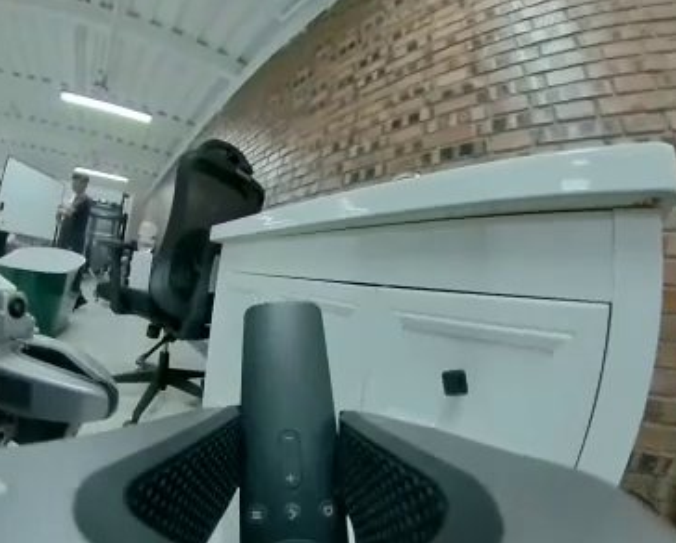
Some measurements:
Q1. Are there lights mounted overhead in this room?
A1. Yes, there are lights mounted overhead.

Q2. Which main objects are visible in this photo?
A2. Remote, white cabinet, office chair, bin, person, brick wall.

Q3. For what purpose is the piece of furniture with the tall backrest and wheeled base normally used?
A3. It is normally used for sitting, typically at a desk.

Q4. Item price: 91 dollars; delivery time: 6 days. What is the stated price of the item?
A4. The stated price of the item is 91 dollars.

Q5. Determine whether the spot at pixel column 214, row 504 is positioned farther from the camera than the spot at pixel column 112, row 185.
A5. No

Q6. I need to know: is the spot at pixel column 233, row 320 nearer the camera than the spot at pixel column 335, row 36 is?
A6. Yes

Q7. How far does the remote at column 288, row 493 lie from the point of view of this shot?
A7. 0.084 m

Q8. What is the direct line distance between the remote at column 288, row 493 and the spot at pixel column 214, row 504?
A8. 0.027 m

